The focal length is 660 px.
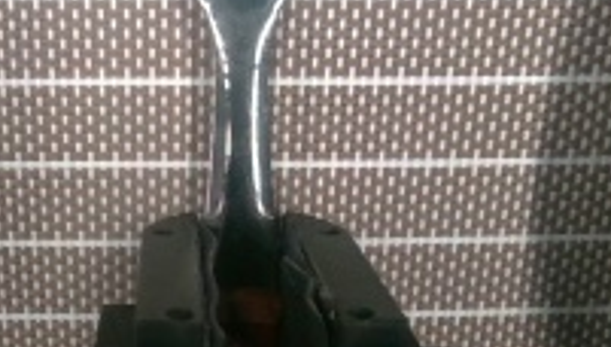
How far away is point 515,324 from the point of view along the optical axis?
11.8 centimetres

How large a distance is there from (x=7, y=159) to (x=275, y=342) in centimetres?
5.0

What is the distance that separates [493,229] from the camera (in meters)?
0.114

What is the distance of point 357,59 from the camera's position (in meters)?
0.105

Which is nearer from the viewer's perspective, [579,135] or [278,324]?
[278,324]

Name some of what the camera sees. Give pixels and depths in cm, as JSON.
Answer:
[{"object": "fork", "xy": [238, 59], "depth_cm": 9.8}]

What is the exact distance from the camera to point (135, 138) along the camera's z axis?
101 millimetres

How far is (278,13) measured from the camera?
0.098 m

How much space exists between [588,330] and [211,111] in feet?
0.244

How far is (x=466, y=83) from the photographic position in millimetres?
109

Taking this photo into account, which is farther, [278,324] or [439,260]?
[439,260]

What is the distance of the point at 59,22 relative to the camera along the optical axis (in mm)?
96

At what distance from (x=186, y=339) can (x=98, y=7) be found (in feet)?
0.174

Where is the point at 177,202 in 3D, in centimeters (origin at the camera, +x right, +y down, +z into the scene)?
(-1.9, 0.4, 9.8)

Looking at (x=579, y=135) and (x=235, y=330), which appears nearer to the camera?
(x=235, y=330)

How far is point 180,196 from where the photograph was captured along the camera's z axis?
99 millimetres

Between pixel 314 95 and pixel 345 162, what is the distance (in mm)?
12

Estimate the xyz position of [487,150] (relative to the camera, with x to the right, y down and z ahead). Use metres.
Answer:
(0.028, -0.003, 0.112)
